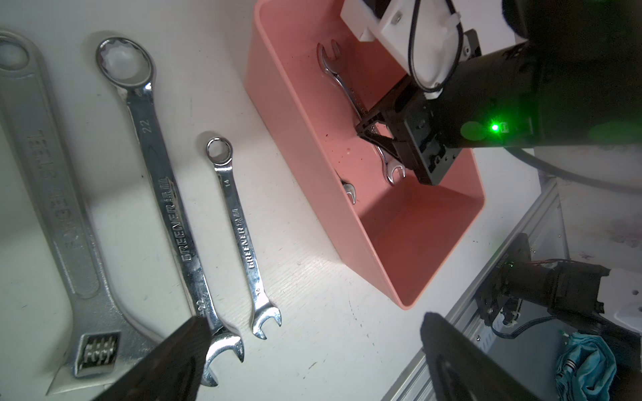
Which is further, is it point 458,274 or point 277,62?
point 458,274

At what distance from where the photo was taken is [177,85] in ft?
0.578

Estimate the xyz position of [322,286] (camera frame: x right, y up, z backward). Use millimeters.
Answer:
(5, -90, -244)

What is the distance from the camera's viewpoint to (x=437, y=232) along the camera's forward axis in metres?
0.238

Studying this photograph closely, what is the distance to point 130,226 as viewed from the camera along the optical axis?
0.165m

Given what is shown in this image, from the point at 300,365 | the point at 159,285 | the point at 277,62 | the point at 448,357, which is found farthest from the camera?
the point at 300,365

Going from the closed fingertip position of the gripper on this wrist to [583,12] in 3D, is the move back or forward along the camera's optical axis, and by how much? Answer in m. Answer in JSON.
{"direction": "back", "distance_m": 0.021}

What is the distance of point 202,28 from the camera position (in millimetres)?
183

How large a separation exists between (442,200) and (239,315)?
0.818 feet

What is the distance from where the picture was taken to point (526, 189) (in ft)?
1.570

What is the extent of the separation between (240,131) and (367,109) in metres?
0.146

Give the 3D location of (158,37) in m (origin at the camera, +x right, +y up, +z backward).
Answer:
(-0.120, 0.114, -0.170)

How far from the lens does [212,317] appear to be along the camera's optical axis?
189 mm

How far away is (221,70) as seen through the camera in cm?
19.1

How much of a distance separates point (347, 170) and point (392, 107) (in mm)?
102

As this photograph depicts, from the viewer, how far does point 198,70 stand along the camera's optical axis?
0.182 meters

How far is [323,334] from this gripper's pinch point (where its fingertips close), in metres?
0.177

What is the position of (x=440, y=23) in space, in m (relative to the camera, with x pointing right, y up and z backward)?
(0.074, 0.098, -0.134)

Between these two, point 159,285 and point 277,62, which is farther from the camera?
point 159,285

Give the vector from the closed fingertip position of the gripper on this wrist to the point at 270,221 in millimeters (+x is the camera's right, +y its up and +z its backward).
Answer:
(-46, 30, -119)

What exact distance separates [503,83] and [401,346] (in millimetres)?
310

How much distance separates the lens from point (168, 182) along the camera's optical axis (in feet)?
0.566

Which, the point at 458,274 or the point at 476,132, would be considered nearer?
the point at 476,132

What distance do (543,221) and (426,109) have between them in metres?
0.595

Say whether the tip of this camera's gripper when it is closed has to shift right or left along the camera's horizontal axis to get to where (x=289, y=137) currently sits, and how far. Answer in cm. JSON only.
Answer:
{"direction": "left", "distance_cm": 2.2}

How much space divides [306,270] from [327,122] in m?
0.148

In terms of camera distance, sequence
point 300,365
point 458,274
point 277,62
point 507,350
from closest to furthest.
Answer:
point 277,62, point 300,365, point 458,274, point 507,350
